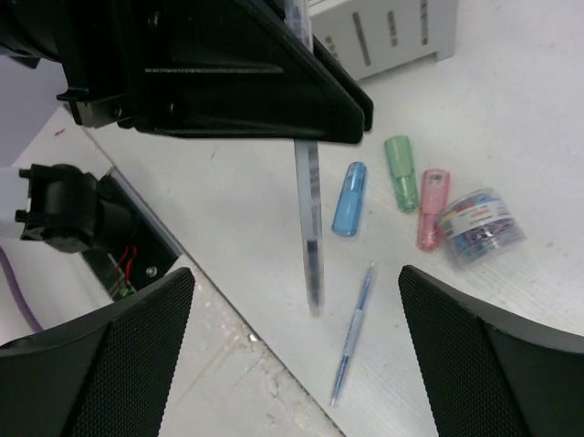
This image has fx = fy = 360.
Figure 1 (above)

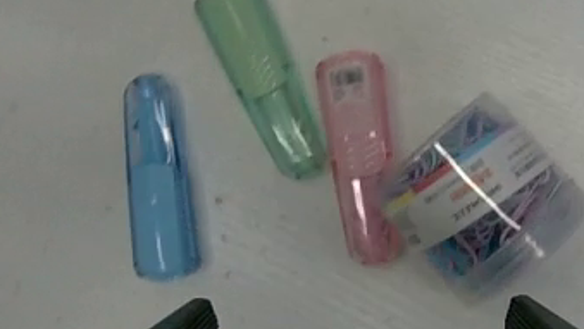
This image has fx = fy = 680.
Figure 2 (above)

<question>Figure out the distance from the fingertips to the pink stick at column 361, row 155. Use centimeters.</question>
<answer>12.3 cm</answer>
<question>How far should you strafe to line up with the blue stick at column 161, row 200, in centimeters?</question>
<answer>Left: 8.3 cm</answer>
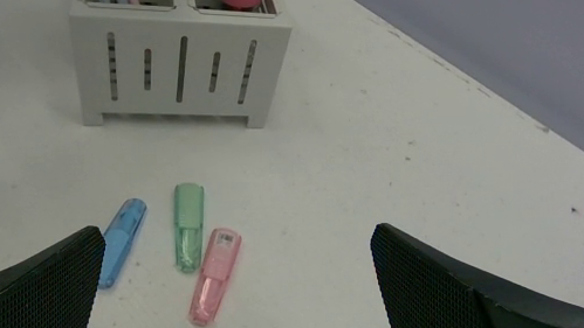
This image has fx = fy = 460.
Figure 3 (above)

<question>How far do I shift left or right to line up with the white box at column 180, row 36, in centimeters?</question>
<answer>Left: 5.2 cm</answer>
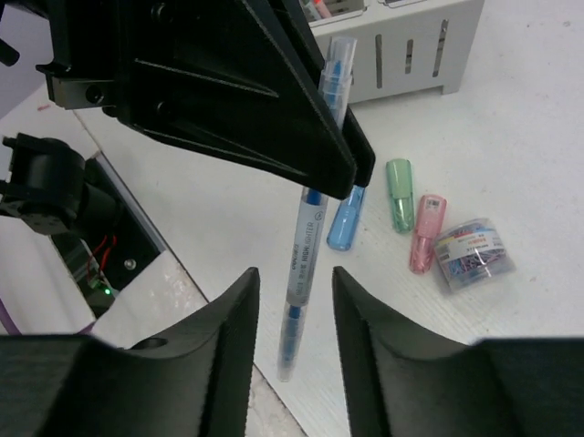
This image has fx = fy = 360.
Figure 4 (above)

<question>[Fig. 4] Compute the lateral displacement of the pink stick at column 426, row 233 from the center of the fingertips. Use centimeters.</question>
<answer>Right: 13.3 cm</answer>
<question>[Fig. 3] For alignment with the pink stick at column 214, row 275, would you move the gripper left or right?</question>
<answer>Left</answer>
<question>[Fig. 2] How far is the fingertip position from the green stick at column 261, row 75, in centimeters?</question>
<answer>14.5 cm</answer>
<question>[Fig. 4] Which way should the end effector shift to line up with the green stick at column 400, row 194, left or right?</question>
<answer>Right</answer>
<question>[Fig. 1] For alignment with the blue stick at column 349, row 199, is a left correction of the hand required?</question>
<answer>No</answer>
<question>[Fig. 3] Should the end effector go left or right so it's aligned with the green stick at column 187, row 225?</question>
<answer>Left</answer>
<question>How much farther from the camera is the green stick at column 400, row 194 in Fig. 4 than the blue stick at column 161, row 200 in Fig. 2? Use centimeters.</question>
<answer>11.3 cm</answer>
